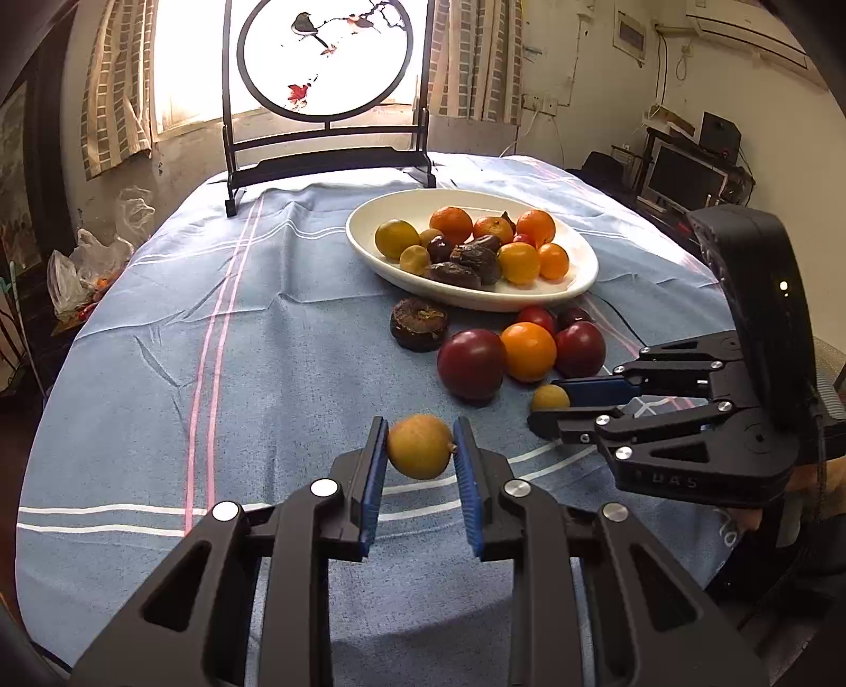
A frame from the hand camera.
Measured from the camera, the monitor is 109.5 cm away.
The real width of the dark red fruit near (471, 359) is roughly 3.9 cm.
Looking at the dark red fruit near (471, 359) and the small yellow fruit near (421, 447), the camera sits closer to the small yellow fruit.
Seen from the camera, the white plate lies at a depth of 37.7 cm.
